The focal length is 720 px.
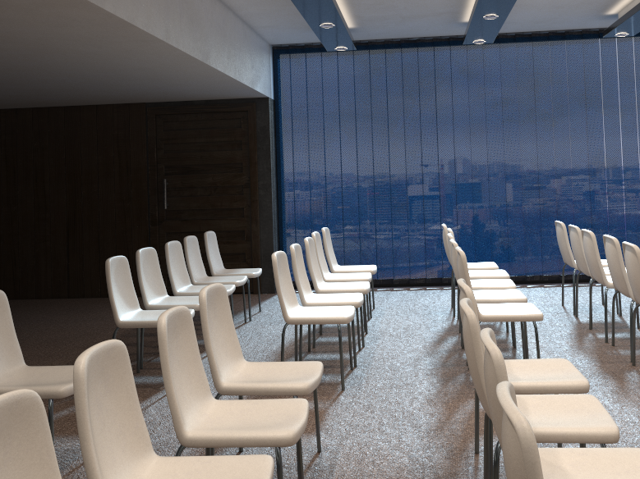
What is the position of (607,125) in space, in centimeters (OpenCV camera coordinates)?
(354, -140, 861)

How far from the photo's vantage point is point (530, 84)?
8.72 metres

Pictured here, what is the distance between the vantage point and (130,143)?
9.21 m

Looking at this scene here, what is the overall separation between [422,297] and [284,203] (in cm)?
217

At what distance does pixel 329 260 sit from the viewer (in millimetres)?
7359

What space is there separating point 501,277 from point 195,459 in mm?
4466

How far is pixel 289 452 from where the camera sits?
12.7 ft

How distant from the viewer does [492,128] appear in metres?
8.82

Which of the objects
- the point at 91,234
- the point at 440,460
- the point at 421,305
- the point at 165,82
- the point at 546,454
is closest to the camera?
the point at 546,454

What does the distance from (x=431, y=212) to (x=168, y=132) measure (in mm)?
3494

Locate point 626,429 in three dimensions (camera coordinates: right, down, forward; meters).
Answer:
(1.64, 1.01, 3.93)

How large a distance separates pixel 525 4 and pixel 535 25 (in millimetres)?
1123

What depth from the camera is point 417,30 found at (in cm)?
838

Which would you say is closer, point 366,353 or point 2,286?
point 366,353

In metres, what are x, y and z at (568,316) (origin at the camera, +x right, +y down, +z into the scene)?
(2.39, 0.74, 6.95)

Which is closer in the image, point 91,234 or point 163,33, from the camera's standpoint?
point 163,33

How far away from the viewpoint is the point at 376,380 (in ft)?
16.7

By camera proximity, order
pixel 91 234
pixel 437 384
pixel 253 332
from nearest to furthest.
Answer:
1. pixel 437 384
2. pixel 253 332
3. pixel 91 234

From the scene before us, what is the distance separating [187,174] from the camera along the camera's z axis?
9209mm

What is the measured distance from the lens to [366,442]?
3.95 meters

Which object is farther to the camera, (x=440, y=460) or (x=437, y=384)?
(x=437, y=384)

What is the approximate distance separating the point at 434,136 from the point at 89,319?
4537mm

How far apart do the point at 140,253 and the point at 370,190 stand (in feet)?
12.9
